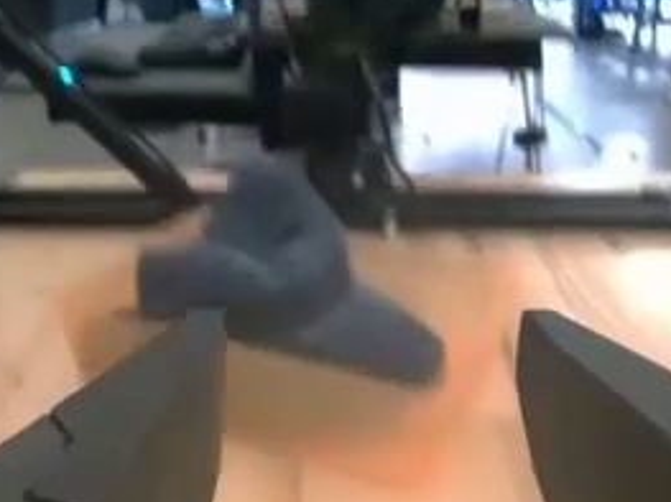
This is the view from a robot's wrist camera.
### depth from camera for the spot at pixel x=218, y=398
9.6cm

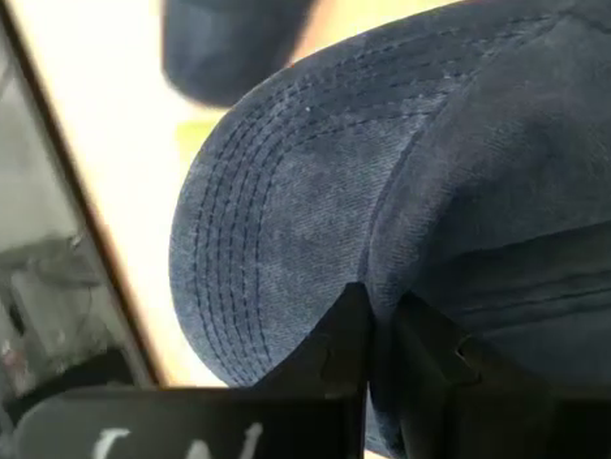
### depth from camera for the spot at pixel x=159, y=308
52.2cm

